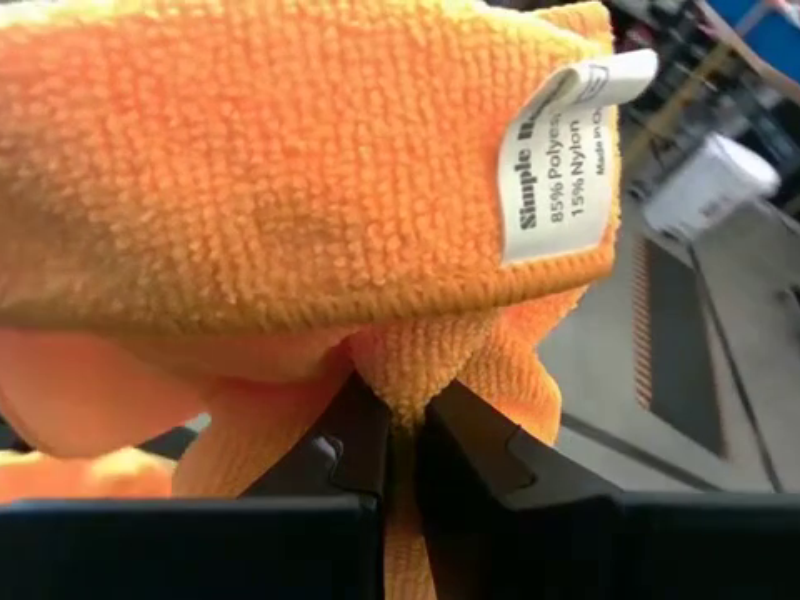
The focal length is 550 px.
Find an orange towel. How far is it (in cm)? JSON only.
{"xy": [160, 189], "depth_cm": 7.8}
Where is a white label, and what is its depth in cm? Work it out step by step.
Pixel: (555, 152)
Edges: (530, 258), (594, 60)
Apparent size = sqrt((594 - 530)**2 + (258 - 60)**2) = 208 px
Actual size ~ 2.9 cm
Distance from the camera = focal length * actual size / apparent size = 550 * 2.9 / 208 = 7.7 cm
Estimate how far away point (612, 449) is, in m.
2.070
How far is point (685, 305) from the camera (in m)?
2.997
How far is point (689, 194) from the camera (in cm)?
328.4
